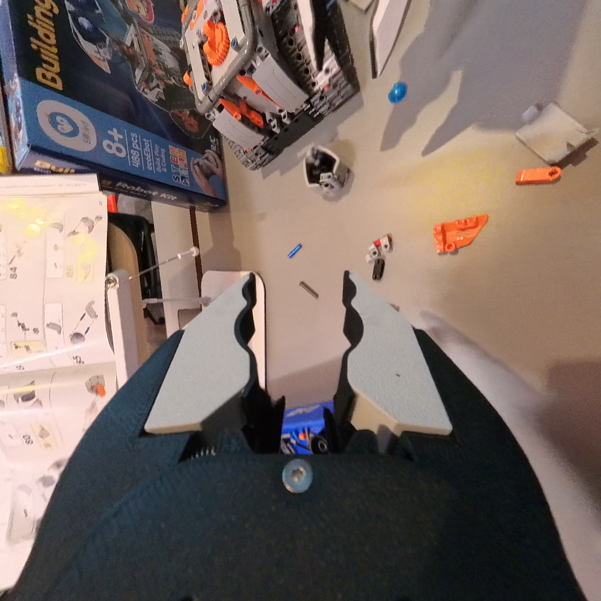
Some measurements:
- How far is the point at (73, 216) away from the point at (72, 240)? Give it in m. Leave out the unit.
= 0.025
- does the point at (72, 240) sit further than 0.6 meters away from the lens
Yes or no?
= No
- Which of the point at (73, 216) and the point at (133, 61) is at the greater distance from the camera?
= point at (133, 61)
- In this picture, how far from the camera is the point at (266, 210)? Give it in m. Leave out the unit.
= 0.357
- Depth comparison between the point at (47, 216) and the point at (589, 443): which is farther?
= point at (47, 216)
- Could you estimate how far the point at (9, 271) is from the camera? Give it in m. Leave out the unit.
= 0.259
- How far is the point at (266, 210) located from the point at (9, 271)? Give it in m. Leave out the unit.
= 0.286
